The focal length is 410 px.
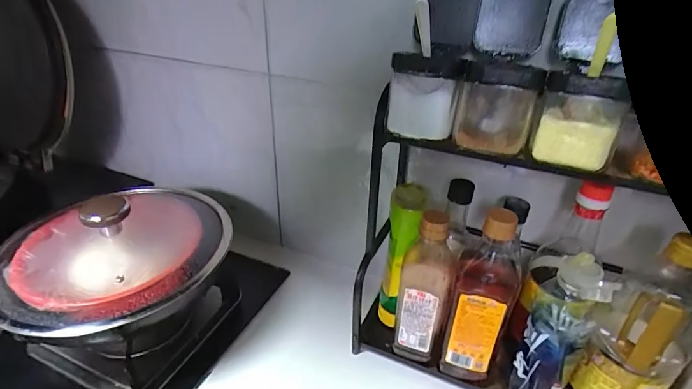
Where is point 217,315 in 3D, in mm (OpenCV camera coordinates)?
(-216, 204, 684)

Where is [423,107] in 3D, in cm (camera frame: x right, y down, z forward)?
(8.1, -9.1, 42.4)

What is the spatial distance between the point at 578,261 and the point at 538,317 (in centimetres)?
8.0

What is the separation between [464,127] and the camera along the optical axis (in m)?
0.42

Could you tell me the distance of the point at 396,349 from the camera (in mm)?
581

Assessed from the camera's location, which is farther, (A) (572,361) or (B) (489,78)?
(A) (572,361)

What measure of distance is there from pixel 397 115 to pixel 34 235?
539 millimetres

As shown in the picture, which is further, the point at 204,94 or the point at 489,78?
the point at 204,94

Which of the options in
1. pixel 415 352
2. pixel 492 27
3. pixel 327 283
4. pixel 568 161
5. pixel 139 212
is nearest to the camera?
pixel 568 161

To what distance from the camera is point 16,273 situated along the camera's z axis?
0.52 metres

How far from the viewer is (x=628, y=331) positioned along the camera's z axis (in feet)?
1.52

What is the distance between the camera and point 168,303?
1.600 ft

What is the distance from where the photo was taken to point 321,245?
0.79 metres

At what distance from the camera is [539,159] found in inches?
15.74

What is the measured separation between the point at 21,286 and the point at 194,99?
432 millimetres

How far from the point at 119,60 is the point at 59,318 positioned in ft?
1.72

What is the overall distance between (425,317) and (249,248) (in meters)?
0.40

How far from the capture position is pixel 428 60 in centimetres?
41.4

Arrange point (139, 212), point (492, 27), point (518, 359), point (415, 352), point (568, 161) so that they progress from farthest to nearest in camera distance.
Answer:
point (139, 212), point (415, 352), point (518, 359), point (492, 27), point (568, 161)

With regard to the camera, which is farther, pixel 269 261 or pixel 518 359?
pixel 269 261

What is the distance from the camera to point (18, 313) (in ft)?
1.52

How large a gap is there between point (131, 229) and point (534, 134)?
1.780 ft

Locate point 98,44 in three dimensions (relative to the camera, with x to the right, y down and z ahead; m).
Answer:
(-0.482, -0.292, 0.794)
